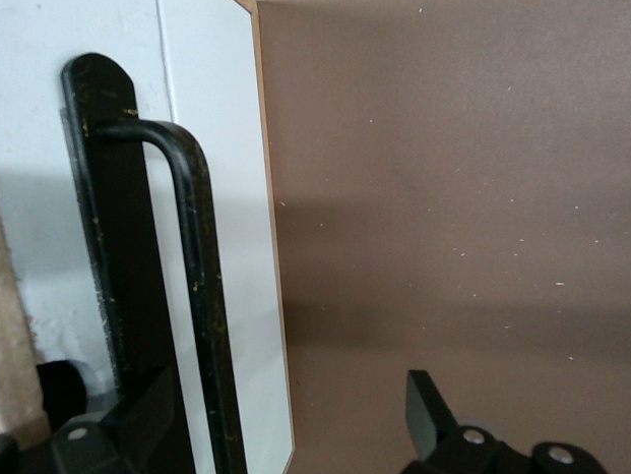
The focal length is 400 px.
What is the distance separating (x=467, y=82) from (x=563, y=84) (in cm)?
5.4

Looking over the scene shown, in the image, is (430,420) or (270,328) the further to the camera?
(270,328)

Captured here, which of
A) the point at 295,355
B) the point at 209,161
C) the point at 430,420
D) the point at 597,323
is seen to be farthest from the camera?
the point at 295,355

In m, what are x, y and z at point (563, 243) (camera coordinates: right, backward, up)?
(0.159, -0.250, -0.004)

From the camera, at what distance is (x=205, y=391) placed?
13.8 cm

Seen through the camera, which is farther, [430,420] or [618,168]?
[618,168]

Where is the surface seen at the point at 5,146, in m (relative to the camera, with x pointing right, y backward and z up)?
(-0.082, -0.104, 0.024)

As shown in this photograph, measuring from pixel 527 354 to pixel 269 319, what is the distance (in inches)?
7.19

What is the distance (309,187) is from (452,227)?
103mm

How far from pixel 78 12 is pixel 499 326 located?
284mm

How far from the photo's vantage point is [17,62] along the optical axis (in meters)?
0.11

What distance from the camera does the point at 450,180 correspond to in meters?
0.26

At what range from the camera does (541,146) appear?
0.24 m

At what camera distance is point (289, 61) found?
0.27 meters

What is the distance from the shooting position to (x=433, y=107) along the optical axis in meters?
0.25

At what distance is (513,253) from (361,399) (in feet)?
0.53

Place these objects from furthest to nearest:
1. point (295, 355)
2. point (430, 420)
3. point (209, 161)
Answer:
point (295, 355) > point (209, 161) > point (430, 420)

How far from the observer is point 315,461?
0.34 metres

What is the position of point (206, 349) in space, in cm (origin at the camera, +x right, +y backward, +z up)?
(-3.7, -13.2, -3.8)

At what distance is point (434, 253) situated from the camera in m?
0.27

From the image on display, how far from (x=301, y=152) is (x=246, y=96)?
0.05m

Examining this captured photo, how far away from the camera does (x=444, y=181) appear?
0.26 m

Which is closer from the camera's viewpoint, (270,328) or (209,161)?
(209,161)
